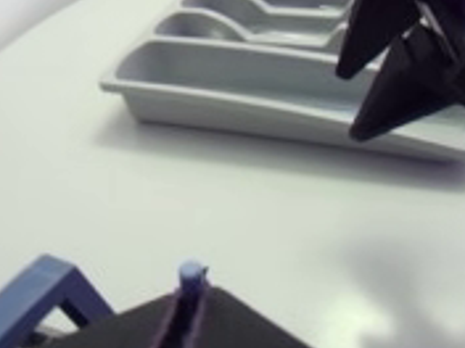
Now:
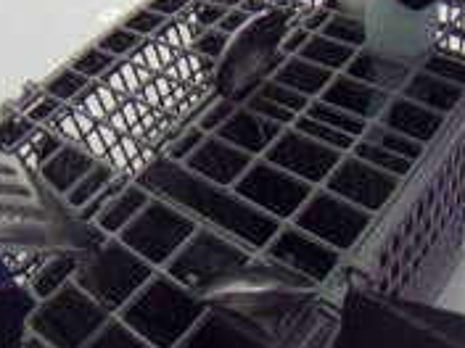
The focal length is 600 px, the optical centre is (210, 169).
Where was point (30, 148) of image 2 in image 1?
out of view
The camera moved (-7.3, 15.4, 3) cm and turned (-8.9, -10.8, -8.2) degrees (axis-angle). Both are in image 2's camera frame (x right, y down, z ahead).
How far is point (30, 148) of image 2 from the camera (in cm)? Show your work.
Match in image 1: out of view, so can't triangulate
Depth by eye ≈ 21.3 cm
